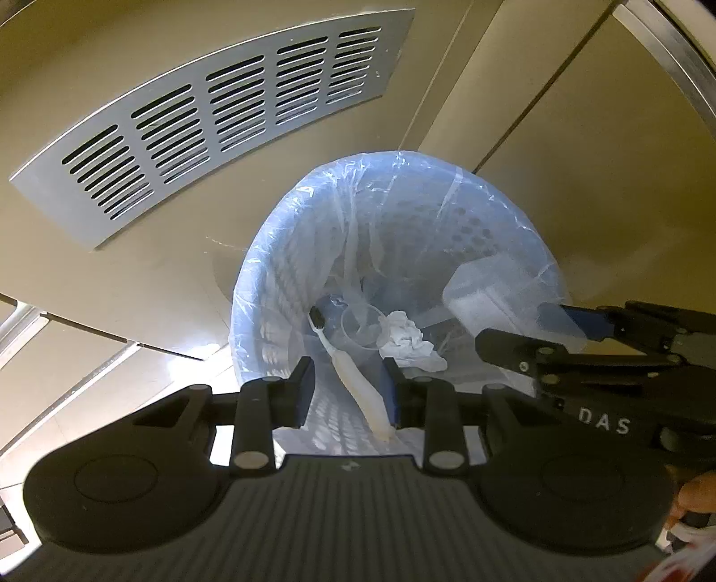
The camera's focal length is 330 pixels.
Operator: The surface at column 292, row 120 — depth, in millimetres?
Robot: about 189mm
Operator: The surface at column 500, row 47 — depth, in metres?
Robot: about 0.209m
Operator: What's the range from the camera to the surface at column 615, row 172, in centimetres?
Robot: about 19.0cm
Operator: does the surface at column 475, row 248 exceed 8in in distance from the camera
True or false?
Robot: true
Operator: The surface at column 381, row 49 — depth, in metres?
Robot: about 0.172m
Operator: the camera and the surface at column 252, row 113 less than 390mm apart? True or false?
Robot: true
